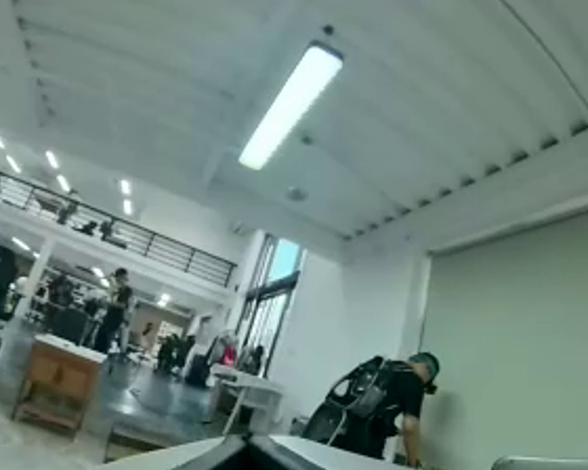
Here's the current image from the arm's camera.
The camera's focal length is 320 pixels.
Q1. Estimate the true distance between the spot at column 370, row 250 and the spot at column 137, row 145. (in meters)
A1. Looks like 2.67 metres.

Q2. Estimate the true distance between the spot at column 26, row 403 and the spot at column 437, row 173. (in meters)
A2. Looks like 3.89 metres.

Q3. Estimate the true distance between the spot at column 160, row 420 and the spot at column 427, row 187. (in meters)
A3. Looks like 3.31 metres.

